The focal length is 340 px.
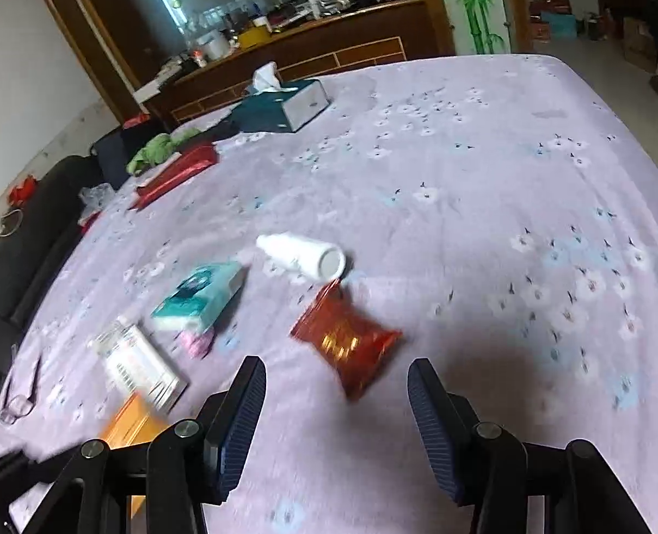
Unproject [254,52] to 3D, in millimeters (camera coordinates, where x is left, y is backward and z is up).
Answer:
(243, -910, 702)

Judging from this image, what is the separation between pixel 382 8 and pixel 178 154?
0.69 meters

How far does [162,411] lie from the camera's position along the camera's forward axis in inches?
8.44

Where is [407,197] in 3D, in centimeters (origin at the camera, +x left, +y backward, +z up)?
(-6.8, -28.2, 6.1)

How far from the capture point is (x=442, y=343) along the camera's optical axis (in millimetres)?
187

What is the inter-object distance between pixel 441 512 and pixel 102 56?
191.8 centimetres

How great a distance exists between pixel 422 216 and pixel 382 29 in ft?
2.77

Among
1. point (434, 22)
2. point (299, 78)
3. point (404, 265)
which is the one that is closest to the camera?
point (404, 265)

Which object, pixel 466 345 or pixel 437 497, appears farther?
pixel 466 345

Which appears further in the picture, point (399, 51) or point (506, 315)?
point (399, 51)

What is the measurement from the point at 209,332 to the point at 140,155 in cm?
54.9

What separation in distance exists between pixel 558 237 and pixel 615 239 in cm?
4.9

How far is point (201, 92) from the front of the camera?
3.554 ft

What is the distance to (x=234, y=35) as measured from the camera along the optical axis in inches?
38.54

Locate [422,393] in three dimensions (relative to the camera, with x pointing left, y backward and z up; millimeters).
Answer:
(-29, -94, -39)

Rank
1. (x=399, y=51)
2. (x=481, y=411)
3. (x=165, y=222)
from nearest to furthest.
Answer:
(x=481, y=411) < (x=165, y=222) < (x=399, y=51)

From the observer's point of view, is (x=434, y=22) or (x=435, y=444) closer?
(x=435, y=444)

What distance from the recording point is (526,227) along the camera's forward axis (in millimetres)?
217

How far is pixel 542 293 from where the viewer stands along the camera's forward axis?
180mm

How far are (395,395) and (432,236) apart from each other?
124mm

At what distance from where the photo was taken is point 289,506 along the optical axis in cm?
15.1

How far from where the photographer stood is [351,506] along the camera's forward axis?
0.14 meters

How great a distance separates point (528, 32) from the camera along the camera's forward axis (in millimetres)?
682
